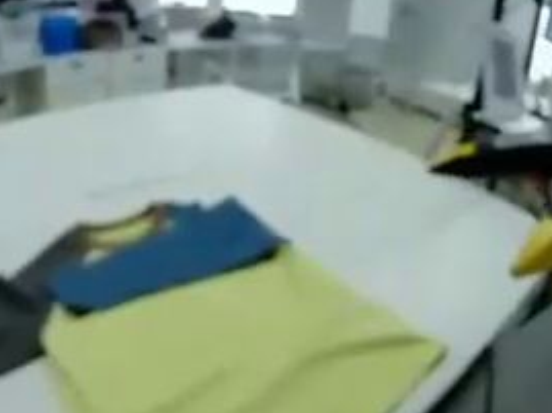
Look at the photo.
what is the distance from camera to the spot at (46, 93) minus the distance to the spot at (347, 173)
(Unit: m) Digits only. 1.36
what is the distance from camera to the spot at (218, 66) minus the distance to the spot at (15, 66)
(Unit: m) Digits only. 0.67
what is the distance from camera to the spot at (120, 68) minus the distance to the spot at (150, 200)
(Unit: m) Digits only. 1.79
What distance is the spot at (282, 192) from the camera at? (Unit: m) Digits only. 0.75
What's the distance between the spot at (282, 192) and the spot at (150, 200)? (Unit: m) Digits only. 0.22
